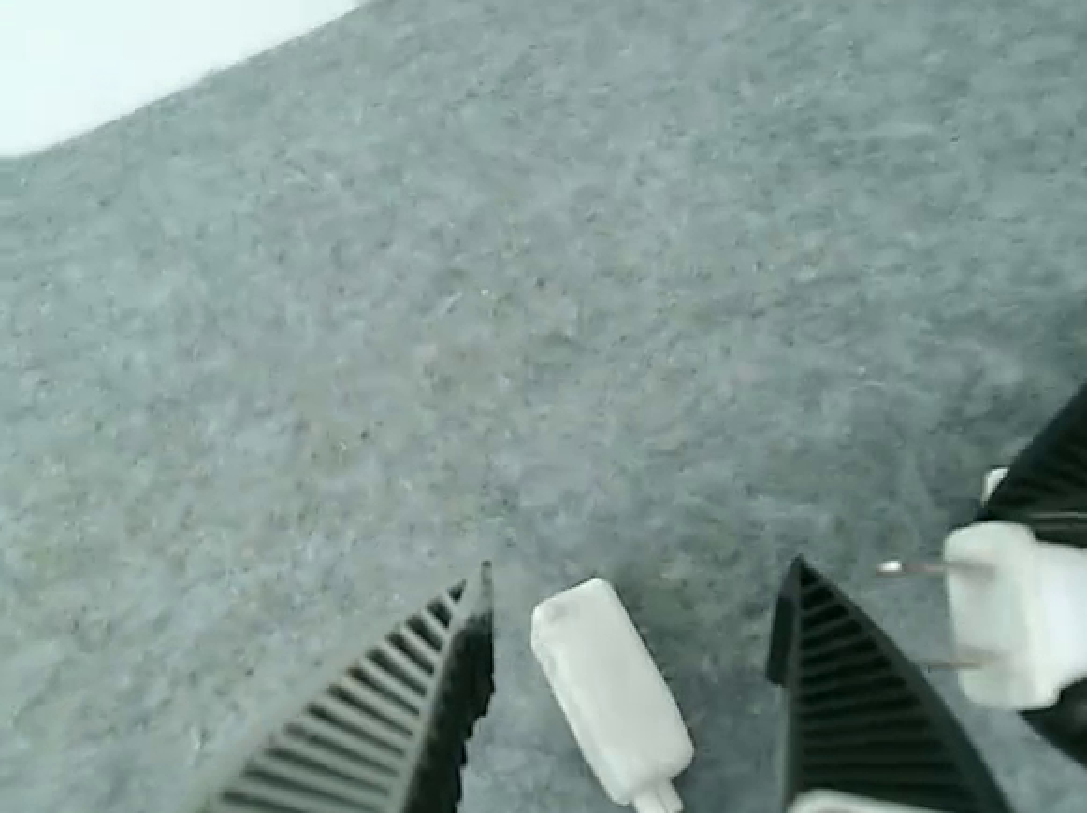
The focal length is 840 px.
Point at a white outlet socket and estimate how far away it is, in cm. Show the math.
Pixel: (607, 703)
Edges: (588, 763), (682, 716)
Apparent span = √((682 − 588)² + (763 − 716)²) = 105 px
Actual span ≈ 2.5 cm
Distance = focal length × actual span / apparent span = 840 × 2.5 / 105 = 20.0 cm
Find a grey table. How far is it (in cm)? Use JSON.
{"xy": [562, 283], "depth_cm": 28.6}
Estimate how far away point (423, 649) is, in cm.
10.6
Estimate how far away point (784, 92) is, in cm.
30.0
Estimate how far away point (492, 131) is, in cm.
32.8
